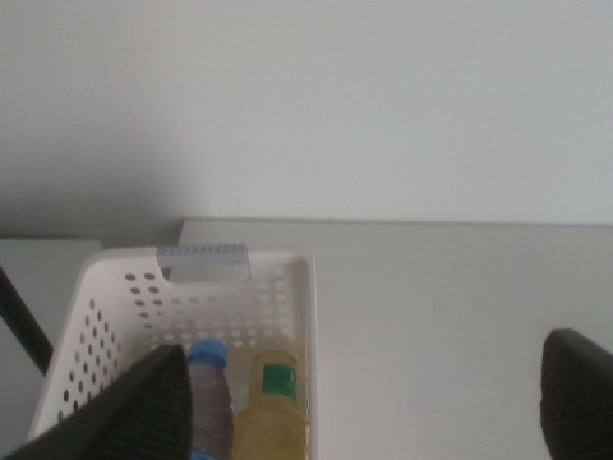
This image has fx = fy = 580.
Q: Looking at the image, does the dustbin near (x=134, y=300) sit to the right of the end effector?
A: No.
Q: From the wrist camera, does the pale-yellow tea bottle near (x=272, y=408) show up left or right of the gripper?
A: Left.
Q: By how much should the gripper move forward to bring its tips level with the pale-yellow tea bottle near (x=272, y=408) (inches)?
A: 11.2 in.
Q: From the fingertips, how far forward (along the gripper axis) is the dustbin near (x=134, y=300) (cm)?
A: 35.1 cm.
